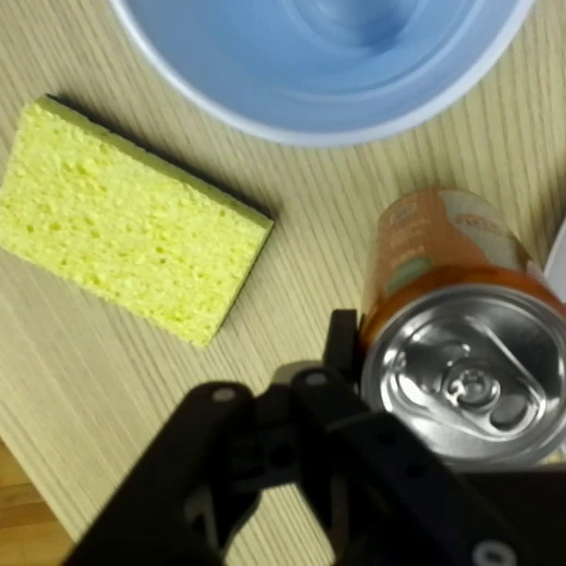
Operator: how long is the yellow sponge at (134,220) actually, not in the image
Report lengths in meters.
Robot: ~0.110 meters
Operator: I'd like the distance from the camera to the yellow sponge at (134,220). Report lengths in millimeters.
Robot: ~247 millimeters
